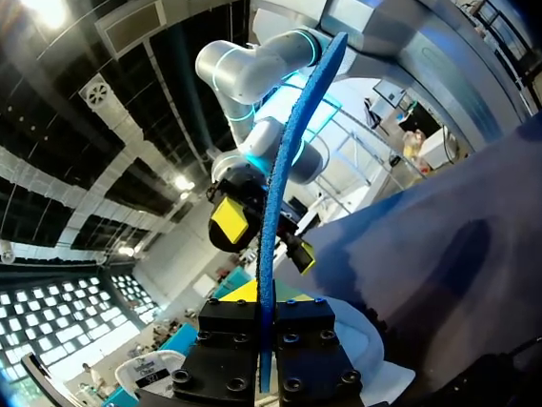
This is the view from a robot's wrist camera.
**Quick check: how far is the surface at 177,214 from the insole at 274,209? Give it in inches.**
311.1

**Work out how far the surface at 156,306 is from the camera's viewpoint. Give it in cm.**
633.3

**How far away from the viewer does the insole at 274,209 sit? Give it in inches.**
3.3

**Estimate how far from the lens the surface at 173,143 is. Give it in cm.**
557.2

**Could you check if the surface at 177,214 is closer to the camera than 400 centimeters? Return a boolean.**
False

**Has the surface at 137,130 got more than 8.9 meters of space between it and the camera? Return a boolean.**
False

